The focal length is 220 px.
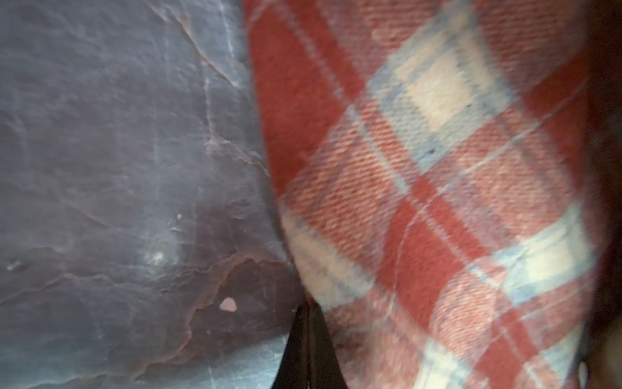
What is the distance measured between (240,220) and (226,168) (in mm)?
19

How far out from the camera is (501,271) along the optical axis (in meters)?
0.10

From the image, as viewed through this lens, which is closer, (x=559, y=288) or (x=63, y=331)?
(x=63, y=331)

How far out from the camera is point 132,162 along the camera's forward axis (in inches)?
2.78

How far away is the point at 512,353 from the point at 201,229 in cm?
16.2

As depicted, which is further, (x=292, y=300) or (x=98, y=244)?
(x=292, y=300)

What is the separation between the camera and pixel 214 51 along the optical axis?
7.1cm

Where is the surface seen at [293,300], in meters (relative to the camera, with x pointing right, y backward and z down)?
(-0.006, -0.095, 0.043)

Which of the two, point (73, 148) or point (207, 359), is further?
point (207, 359)

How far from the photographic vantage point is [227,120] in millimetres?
76

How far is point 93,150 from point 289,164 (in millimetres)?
61

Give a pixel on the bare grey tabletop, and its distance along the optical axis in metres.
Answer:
(118, 151), 0.069 metres

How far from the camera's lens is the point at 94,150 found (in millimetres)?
68

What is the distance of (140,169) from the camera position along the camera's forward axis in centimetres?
7.2

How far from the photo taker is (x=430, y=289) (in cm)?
9.5

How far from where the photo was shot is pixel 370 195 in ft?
0.27

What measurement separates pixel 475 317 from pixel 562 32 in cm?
10.9

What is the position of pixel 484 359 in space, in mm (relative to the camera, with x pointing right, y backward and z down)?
(88, -110, 79)
